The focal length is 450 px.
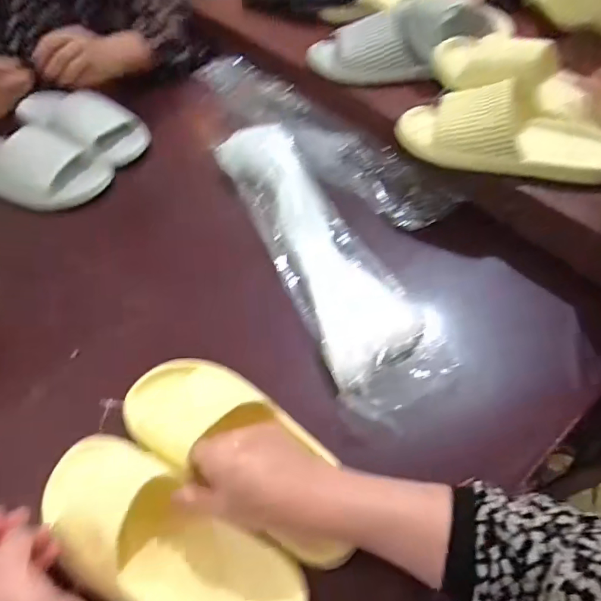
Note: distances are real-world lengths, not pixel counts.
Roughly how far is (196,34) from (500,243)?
2.355ft

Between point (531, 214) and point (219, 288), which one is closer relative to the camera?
point (531, 214)

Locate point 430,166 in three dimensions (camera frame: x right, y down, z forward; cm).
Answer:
(17.2, -17.7, 59.9)

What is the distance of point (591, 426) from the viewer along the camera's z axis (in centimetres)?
114.7

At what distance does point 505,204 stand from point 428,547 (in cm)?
41.2

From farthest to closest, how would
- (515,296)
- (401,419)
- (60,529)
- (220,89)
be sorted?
(220,89) → (515,296) → (401,419) → (60,529)

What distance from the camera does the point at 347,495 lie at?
343 millimetres

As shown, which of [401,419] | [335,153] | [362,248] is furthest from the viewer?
[335,153]

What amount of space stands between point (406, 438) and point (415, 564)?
4.99 inches

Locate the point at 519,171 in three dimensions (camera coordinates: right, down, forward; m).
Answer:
(0.258, -0.153, 0.535)

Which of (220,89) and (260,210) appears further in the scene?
(220,89)

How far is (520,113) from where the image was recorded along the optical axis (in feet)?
1.835

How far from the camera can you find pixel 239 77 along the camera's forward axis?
0.801 metres

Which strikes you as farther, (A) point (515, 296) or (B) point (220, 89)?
(B) point (220, 89)

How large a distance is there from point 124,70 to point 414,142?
1.720ft

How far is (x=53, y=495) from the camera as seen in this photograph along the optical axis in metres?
0.402

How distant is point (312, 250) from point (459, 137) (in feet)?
0.745

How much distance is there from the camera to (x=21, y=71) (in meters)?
0.687

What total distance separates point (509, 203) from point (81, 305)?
54.8 centimetres

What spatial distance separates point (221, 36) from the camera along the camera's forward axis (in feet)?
2.961

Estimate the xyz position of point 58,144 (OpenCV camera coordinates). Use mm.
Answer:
(-368, -237, 689)

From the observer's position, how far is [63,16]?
88.3cm

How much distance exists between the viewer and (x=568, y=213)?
1.723 feet
